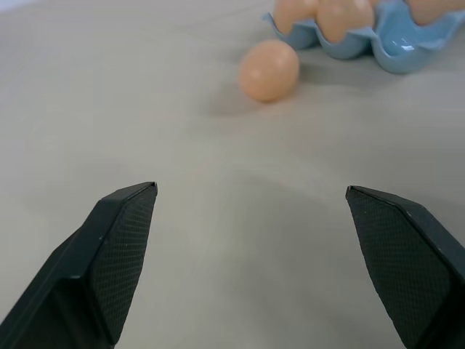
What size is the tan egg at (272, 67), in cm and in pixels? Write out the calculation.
Real size ≈ 4.3 cm
Edge pixels: (247, 94), (292, 48)
Size in pixels = sqrt((292 - 247)^2 + (94 - 48)^2) = 64 px
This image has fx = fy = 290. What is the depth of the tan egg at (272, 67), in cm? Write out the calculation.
Depth = focal length * real size / size in pixels = 290 * 4.3 / 64 = 19.5 cm
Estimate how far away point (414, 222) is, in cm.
6.8
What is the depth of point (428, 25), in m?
0.202
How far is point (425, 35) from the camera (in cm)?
20.1
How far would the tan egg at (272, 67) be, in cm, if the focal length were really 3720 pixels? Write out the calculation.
Depth = focal length * real size / size in pixels = 3720 * 4.3 / 64 = 249.9 cm
